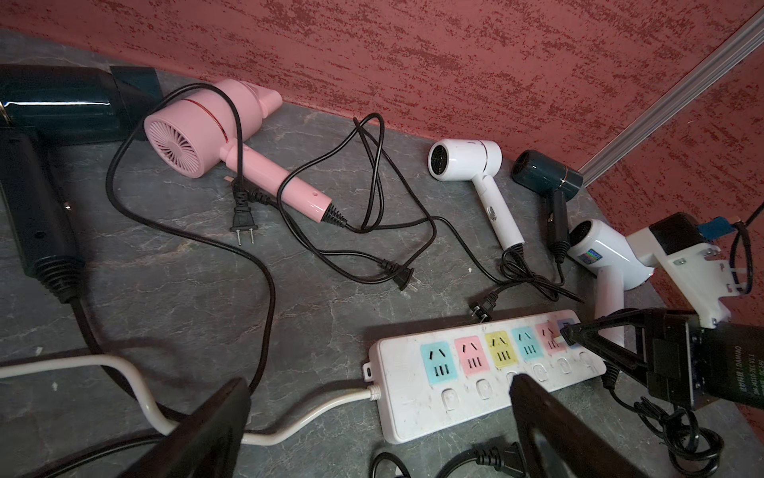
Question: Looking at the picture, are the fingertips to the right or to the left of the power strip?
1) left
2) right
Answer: 1

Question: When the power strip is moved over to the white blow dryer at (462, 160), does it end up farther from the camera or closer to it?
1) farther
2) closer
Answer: 1

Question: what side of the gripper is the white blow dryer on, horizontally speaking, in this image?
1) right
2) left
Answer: 1

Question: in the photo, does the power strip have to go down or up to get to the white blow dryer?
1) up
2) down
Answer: 1

